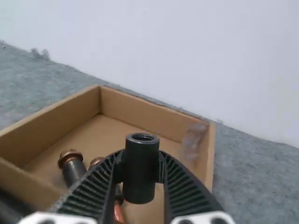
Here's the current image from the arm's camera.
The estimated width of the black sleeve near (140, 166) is 0.8 inches.
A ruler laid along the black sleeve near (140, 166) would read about 1.5 inches.
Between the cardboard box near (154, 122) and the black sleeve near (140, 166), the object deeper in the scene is the cardboard box.
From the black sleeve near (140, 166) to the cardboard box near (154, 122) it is 6.1 inches.
